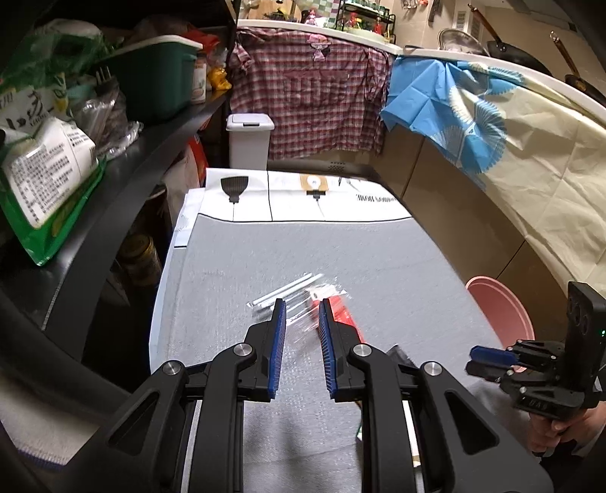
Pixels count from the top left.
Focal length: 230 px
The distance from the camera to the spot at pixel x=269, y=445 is 153 mm.
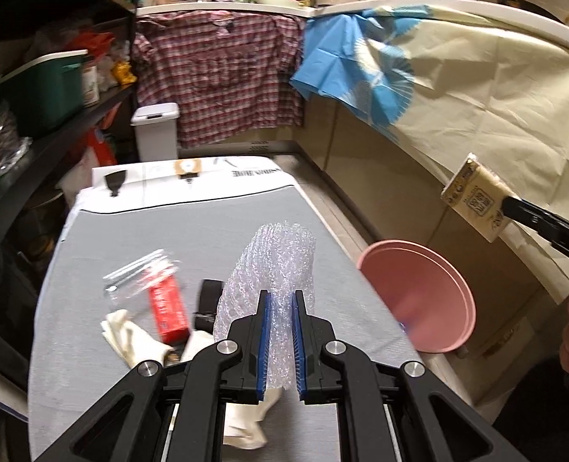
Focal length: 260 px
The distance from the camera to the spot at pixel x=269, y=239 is 144 mm.
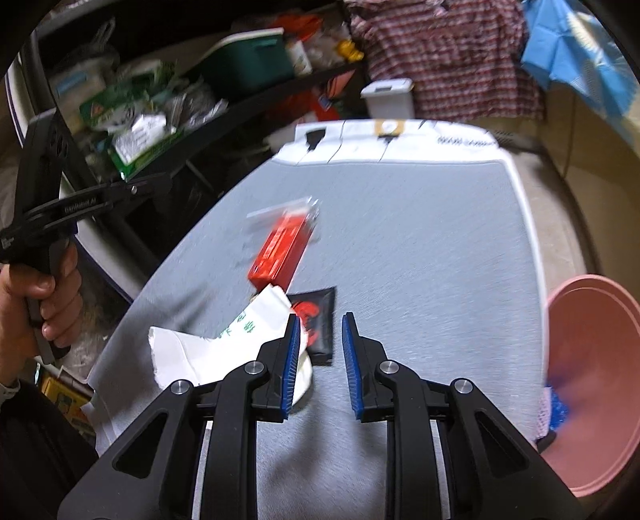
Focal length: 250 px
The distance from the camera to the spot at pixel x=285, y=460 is 129 mm.
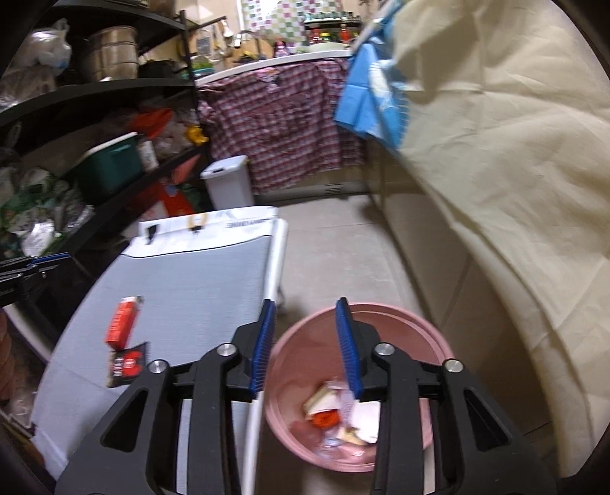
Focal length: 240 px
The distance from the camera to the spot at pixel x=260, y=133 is 1079 mm.
